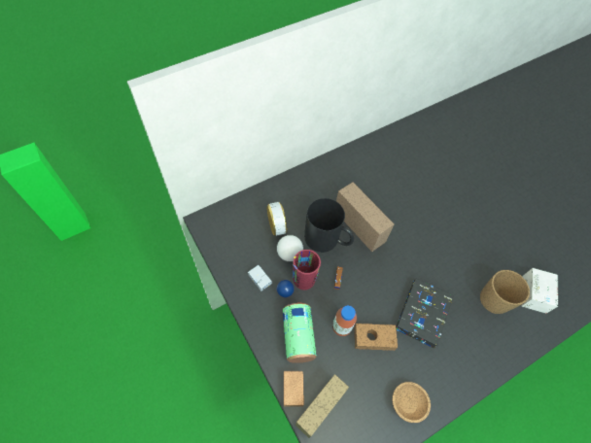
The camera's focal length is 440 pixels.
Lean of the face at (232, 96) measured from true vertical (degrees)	0
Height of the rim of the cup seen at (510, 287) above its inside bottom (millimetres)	82
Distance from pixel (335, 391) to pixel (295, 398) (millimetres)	89
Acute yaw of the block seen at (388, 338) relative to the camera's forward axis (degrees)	87
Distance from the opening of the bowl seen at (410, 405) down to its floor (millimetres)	25
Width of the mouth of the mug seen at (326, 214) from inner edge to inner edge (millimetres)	92
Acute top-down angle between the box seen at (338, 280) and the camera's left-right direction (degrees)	79
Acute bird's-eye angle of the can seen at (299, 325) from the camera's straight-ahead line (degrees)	10
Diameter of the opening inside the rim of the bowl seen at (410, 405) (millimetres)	71
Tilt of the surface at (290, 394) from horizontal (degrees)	0
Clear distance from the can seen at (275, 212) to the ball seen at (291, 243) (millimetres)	12
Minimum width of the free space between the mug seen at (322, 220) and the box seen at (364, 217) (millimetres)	34
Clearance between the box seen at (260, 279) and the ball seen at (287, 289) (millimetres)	19
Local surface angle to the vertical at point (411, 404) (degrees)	89
